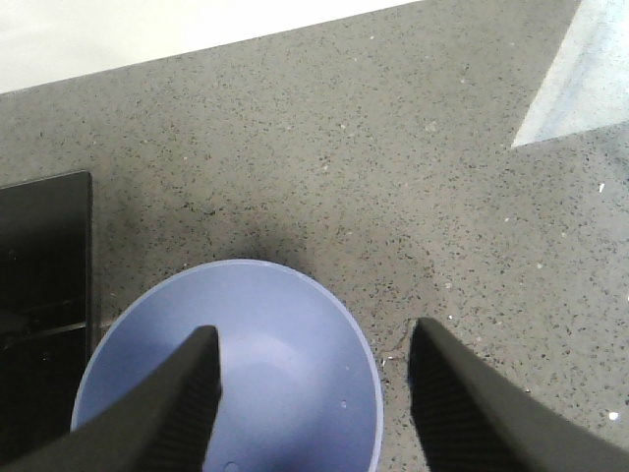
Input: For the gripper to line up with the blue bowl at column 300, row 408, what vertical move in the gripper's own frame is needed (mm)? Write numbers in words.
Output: One hundred thirty-five millimetres down.
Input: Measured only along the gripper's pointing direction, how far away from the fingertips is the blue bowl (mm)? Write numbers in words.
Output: One hundred thirty-six millimetres.
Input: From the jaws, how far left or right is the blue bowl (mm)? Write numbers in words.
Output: Ten millimetres to the left.
